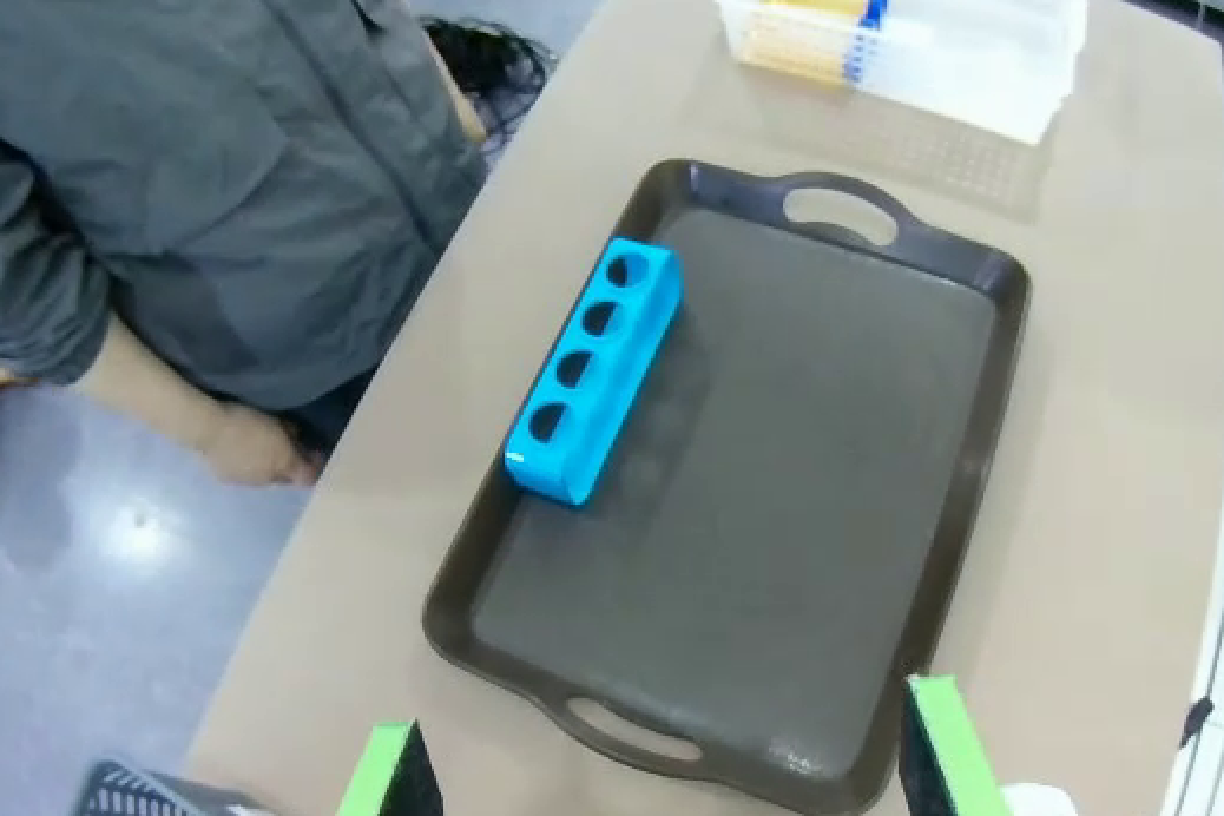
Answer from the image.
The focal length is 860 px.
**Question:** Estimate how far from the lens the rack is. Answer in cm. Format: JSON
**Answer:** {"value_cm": 50.9}

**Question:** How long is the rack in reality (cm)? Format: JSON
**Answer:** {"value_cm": 17.2}

